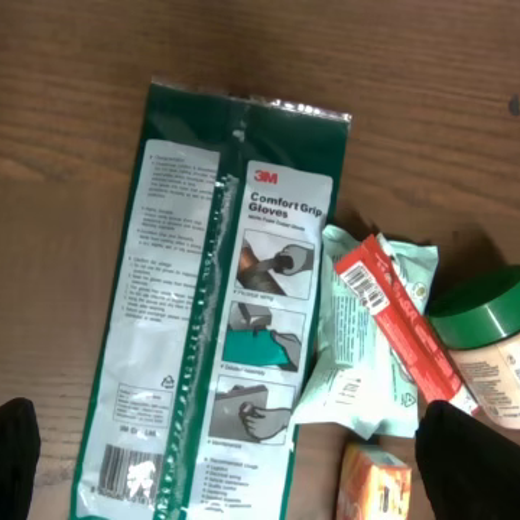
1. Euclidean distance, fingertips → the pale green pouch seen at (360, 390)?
21.4 centimeters
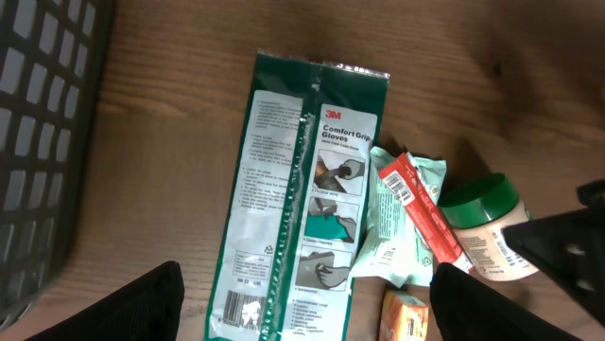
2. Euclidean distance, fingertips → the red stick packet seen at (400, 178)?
21.1 centimeters
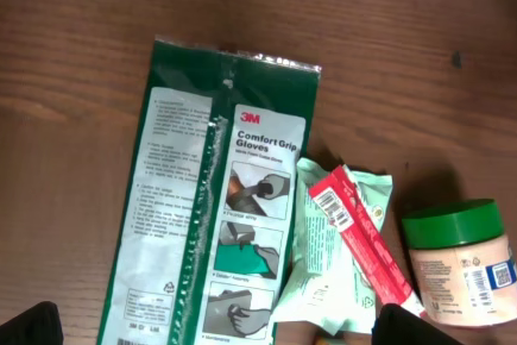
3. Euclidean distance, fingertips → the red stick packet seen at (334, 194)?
21.1 centimeters
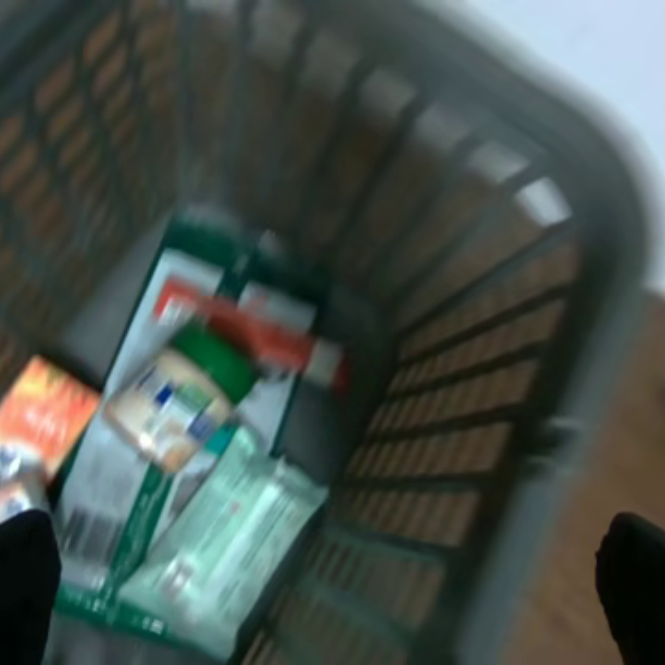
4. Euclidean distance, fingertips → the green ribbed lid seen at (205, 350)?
31.7 centimeters
